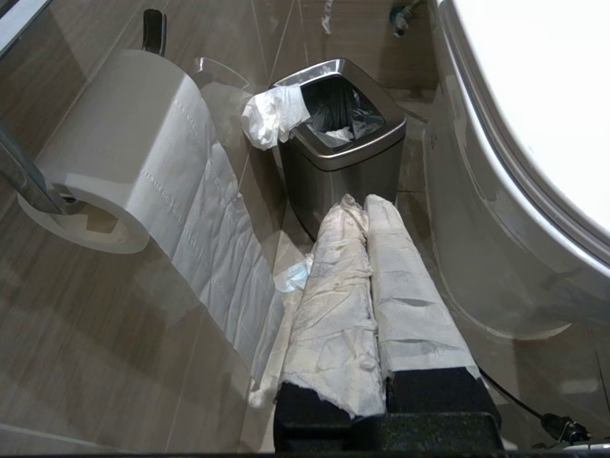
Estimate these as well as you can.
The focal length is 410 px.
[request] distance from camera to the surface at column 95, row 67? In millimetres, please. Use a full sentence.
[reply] The z-distance from the camera to the surface at column 95, row 67 is 301 millimetres.
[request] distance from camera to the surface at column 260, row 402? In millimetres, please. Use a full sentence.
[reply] The z-distance from the camera to the surface at column 260, row 402 is 705 millimetres.
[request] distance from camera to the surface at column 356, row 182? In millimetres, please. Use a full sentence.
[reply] The z-distance from the camera to the surface at column 356, row 182 is 675 millimetres.
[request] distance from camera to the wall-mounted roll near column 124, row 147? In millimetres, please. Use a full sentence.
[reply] The z-distance from the camera to the wall-mounted roll near column 124, row 147 is 213 millimetres.
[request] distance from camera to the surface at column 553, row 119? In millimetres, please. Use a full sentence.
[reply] The z-distance from the camera to the surface at column 553, row 119 is 402 millimetres.
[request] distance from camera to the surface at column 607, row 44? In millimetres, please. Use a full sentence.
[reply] The z-distance from the camera to the surface at column 607, row 44 is 453 millimetres.
